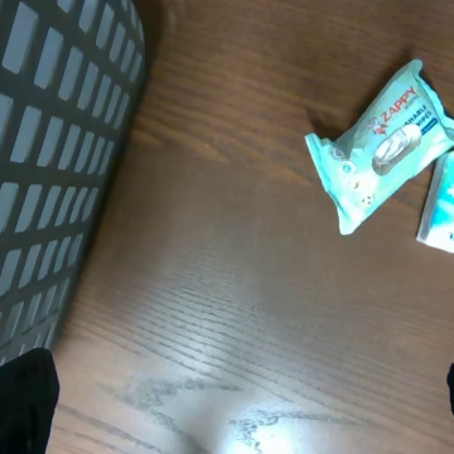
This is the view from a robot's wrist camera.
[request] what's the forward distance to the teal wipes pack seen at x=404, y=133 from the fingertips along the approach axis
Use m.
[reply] 0.226 m
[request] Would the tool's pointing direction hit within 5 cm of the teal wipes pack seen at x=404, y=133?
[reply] no
